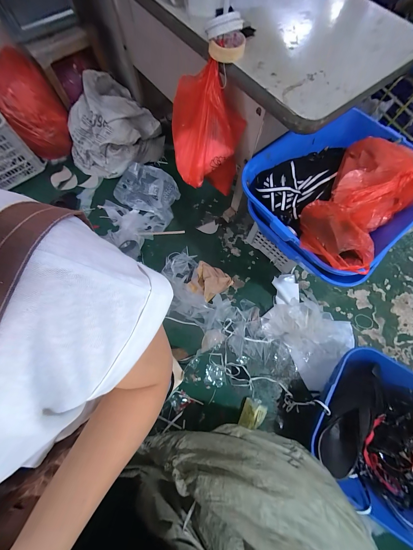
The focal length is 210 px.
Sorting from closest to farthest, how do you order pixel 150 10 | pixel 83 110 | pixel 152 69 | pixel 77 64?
pixel 150 10, pixel 152 69, pixel 77 64, pixel 83 110

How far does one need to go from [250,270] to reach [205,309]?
1.097 feet

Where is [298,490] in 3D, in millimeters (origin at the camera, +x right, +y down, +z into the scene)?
(241, 567, 548)

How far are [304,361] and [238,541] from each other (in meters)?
0.661

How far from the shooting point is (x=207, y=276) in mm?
1063

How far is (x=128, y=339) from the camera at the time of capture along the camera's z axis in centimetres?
17.2

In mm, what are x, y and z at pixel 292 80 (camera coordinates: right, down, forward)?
(208, -471, 504)

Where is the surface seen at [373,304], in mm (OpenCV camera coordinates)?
(853, 151, 1063)

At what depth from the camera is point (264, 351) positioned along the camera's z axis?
1.008m

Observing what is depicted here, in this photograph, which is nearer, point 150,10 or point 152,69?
point 150,10

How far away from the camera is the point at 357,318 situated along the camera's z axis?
104.5cm

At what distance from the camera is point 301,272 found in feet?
3.677

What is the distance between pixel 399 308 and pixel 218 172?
1.109 meters

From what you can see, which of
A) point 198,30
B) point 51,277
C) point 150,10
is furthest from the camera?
point 150,10

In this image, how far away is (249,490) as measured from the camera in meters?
0.542

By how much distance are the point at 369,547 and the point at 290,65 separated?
3.891ft

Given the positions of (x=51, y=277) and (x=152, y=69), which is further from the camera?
(x=152, y=69)

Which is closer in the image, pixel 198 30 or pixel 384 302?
pixel 198 30

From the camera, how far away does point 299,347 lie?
99.2cm

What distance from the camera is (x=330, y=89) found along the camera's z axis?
1.719ft

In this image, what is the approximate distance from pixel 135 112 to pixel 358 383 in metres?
1.592

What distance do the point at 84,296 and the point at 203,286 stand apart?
93.8 cm

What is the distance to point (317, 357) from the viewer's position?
38.01 inches
